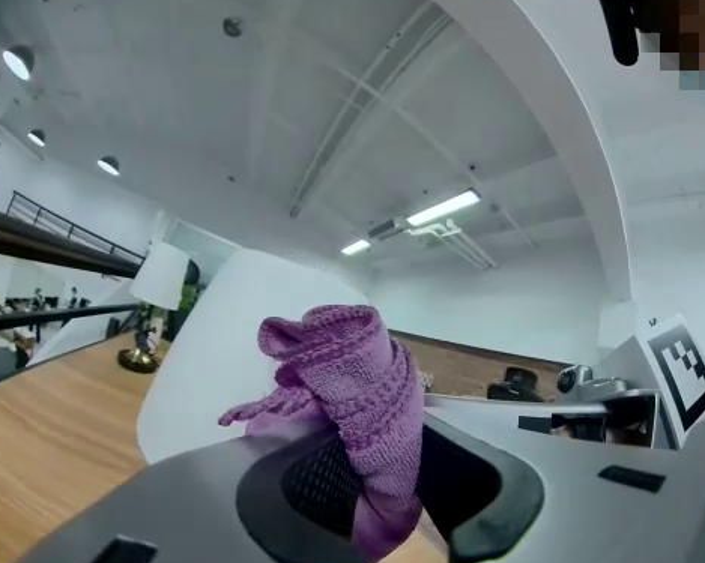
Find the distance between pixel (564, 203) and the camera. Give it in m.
I'd estimate 2.090 meters.
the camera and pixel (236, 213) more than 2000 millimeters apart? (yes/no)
Yes.
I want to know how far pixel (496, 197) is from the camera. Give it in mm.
That's 2682 millimeters.
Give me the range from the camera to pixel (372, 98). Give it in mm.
Around 2273 millimeters.
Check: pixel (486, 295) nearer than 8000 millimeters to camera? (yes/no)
Yes.
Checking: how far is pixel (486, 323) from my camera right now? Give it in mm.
Around 3216 millimeters.
